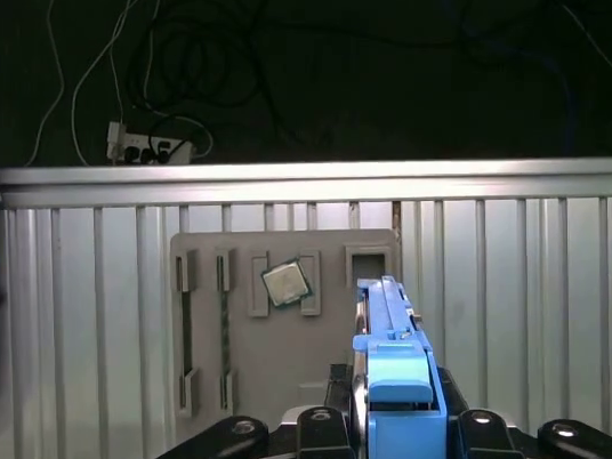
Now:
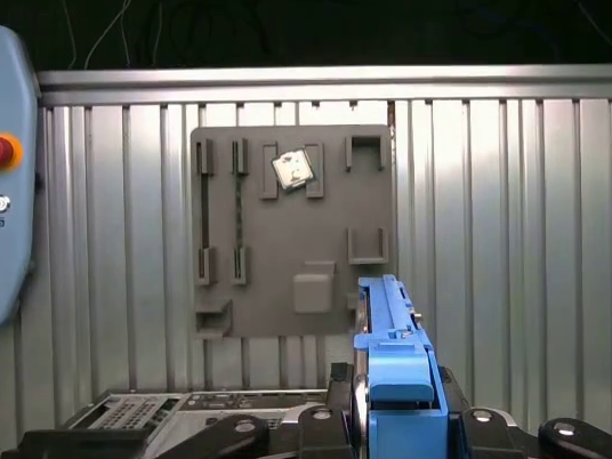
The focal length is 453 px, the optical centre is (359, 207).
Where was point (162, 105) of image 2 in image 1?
[139, 207]
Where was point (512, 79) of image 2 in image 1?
[531, 175]
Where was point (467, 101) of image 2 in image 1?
[482, 200]
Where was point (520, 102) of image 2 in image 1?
[540, 201]
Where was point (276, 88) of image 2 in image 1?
[268, 185]
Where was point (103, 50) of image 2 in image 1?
[91, 82]
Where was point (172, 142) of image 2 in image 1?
[150, 248]
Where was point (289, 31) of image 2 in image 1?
[286, 62]
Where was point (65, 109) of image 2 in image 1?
[30, 211]
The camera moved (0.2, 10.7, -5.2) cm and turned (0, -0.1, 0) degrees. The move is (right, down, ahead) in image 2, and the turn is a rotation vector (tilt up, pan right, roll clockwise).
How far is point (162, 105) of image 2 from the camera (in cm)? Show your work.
Match in image 1: (139, 207)
Lens distortion: small
With the camera's turn undone = (139, 207) rotated by (0, 0.1, 0) degrees = (140, 207)
Parallax in y = 207 - 105 = 102 px
Pixels from centre = 207 - 207 = 0 px
Depth = (focal length * move down - pixels from centre * move ahead) / parallax = (453 * 10.7 - 0 * (-5.2)) / 102 = (4847.1 - 0) / 102 = 4847.1 / 102 = 47.5 cm
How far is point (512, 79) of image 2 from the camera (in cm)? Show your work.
Match in image 1: (531, 175)
Lens distortion: small
With the camera's turn undone = (531, 175) rotated by (0, 0.1, 0) degrees = (532, 175)
Parallax in y = 175 - 79 = 96 px
Pixels from centre = 175 - 207 = -32 px
Depth = (focal length * move down - pixels from centre * move ahead) / parallax = (453 * 10.7 - (-32) * (-5.2)) / 96 = (4847.1 - 166.4) / 96 = 4680.7 / 96 = 48.8 cm
